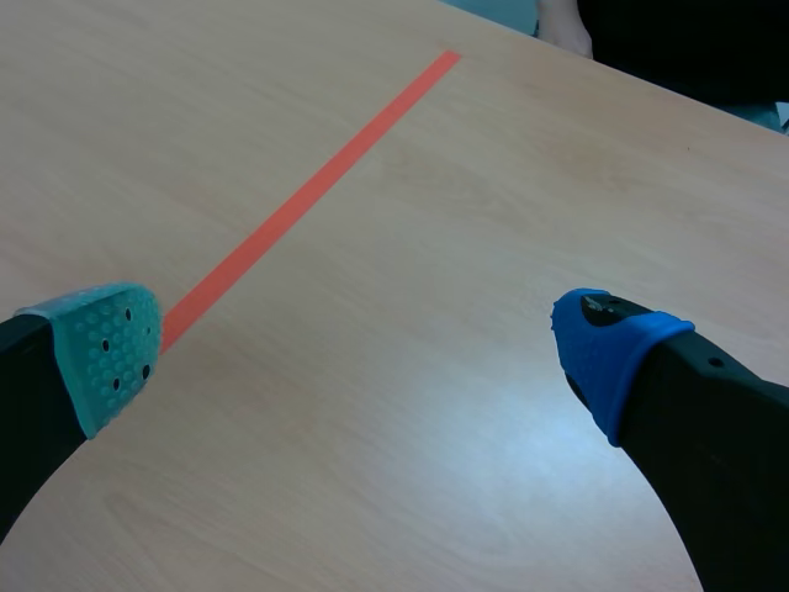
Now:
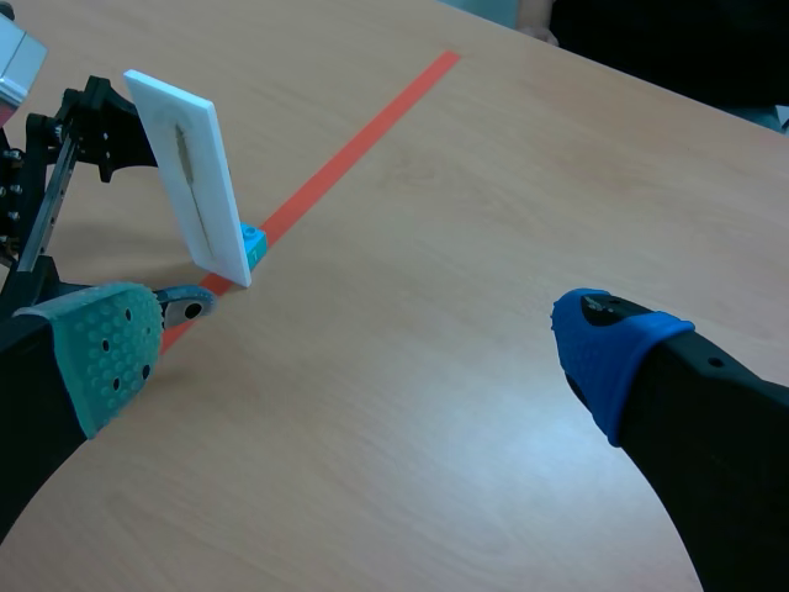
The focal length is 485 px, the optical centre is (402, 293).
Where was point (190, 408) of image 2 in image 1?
[189, 408]
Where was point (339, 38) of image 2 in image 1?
[338, 39]
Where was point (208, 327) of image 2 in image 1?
[208, 327]
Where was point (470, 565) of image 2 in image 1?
[469, 564]
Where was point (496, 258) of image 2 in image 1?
[495, 257]
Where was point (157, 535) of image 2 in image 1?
[155, 535]
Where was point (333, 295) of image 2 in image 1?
[332, 295]
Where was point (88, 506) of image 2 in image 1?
[86, 505]
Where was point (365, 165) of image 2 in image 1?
[364, 165]
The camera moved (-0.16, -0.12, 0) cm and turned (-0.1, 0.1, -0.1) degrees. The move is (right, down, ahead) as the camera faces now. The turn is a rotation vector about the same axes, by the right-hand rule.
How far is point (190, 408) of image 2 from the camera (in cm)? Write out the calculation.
In image 1: (189, 408)
Lens distortion: small
Without the rotation = (189, 408) rotated by (0.1, -0.1, 0.1) degrees = (188, 407)
Shift in x = 188 - 190 = -2 px, too small to triangulate
Depth: about 29.8 cm
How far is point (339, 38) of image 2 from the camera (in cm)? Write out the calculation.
In image 1: (338, 39)
Lens distortion: small
Without the rotation = (338, 39) rotated by (0.1, -0.1, 0.1) degrees = (338, 38)
Shift in x = 338 - 339 = -1 px, too small to triangulate
Depth: about 54.1 cm
